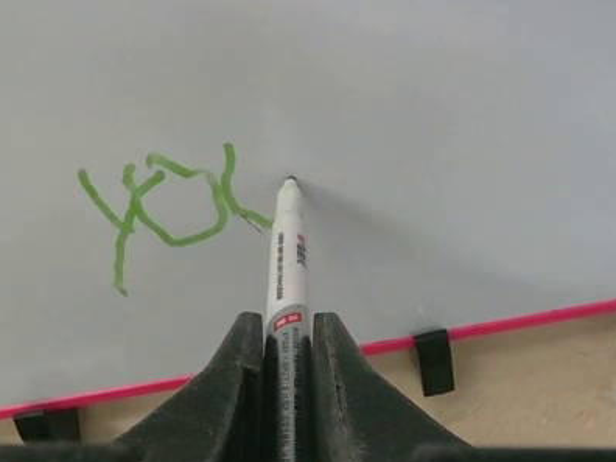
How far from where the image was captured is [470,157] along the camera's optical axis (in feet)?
0.721

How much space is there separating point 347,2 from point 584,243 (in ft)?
0.402

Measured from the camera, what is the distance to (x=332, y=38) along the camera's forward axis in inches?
7.67

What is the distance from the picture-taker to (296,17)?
191 mm

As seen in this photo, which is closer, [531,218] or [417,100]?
[417,100]

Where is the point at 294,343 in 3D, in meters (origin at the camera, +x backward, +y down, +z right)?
(-0.130, 0.022, -0.003)

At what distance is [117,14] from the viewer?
187mm

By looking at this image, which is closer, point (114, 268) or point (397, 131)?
point (397, 131)

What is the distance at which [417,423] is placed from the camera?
86mm

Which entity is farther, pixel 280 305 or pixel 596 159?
pixel 596 159

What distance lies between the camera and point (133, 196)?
0.720ft

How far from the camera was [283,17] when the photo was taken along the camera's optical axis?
0.626ft

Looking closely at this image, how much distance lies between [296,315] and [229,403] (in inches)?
2.07

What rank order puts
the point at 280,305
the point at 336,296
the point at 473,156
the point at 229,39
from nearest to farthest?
1. the point at 280,305
2. the point at 229,39
3. the point at 473,156
4. the point at 336,296

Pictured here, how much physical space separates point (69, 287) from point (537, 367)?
0.637 ft

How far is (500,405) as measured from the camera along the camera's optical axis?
285 millimetres

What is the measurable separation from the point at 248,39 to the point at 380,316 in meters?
0.115

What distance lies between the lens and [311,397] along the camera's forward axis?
11.5 centimetres

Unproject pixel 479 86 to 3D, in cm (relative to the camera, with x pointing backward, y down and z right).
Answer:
(-20.6, -4.3, 5.2)

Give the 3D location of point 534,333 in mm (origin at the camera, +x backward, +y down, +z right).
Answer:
(-293, 45, 98)

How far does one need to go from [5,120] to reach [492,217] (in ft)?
0.523

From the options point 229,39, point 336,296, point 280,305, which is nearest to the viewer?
point 280,305

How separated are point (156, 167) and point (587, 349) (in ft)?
0.647
